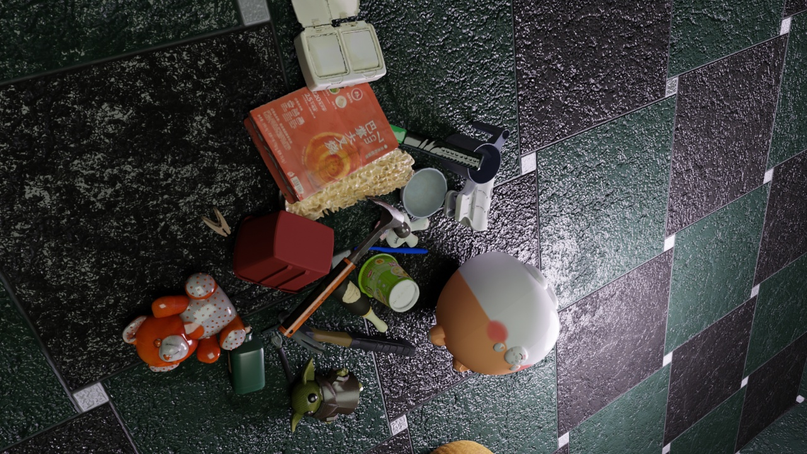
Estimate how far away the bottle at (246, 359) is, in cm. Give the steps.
Opposite edges: (250, 331), (253, 392)
Real size across the line of sight ≈ 11.4 cm
Size in the image = √((253 − 250)² + (392 − 331)²) = 61 px
Focal length ≈ 580 px
Depth = focal length × real size ÷ size in the image = 580 × 11.4 ÷ 61 = 108.4 cm
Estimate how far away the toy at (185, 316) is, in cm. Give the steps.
Opposite edges: (143, 360), (229, 299)
Real size across the line of sight ≈ 18.1 cm
Size in the image = √((229 − 143)² + (360 − 299)²) = 105 px
Depth = focal length × real size ÷ size in the image = 580 × 18.1 ÷ 105 = 100.0 cm
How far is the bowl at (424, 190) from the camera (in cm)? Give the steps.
Opposite edges: (423, 168), (423, 218)
Real size across the line of sight ≈ 10.1 cm
Size in the image = 218 − 168 = 50 px
Depth = focal length × real size ÷ size in the image = 580 × 10.1 ÷ 50 = 117.2 cm
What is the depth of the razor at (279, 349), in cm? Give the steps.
Opposite edges: (272, 325), (288, 383)
Real size across the line of sight ≈ 11.9 cm
Size in the image = √((288 − 272)² + (383 − 325)²) = 60 px
Depth = focal length × real size ÷ size in the image = 580 × 11.9 ÷ 60 = 115.0 cm
